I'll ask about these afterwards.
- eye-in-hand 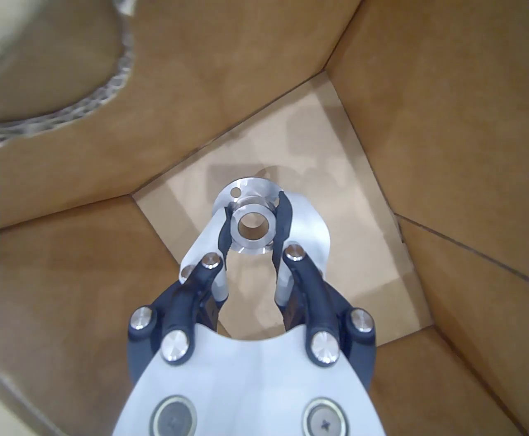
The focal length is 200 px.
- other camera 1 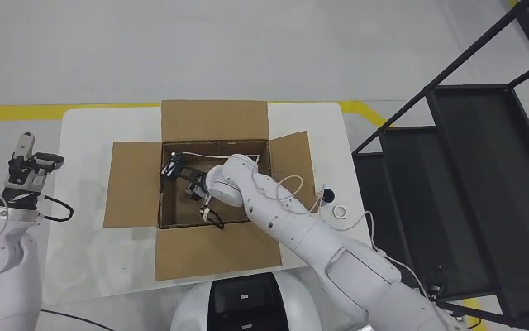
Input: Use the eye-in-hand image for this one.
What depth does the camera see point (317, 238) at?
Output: 9.5 cm
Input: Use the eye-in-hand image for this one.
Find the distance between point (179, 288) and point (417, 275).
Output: 23.7 cm
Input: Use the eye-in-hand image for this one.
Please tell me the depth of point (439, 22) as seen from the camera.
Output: 6.3 cm
